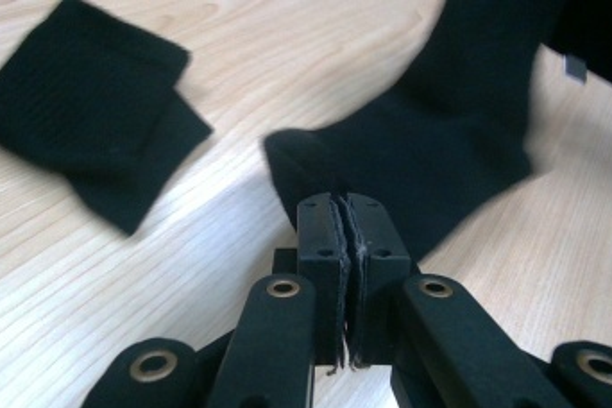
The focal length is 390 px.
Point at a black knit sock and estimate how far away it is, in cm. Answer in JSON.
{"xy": [81, 106], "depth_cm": 18.4}
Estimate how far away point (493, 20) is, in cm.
19.9
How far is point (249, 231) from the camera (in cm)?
18.8
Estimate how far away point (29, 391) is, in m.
0.130
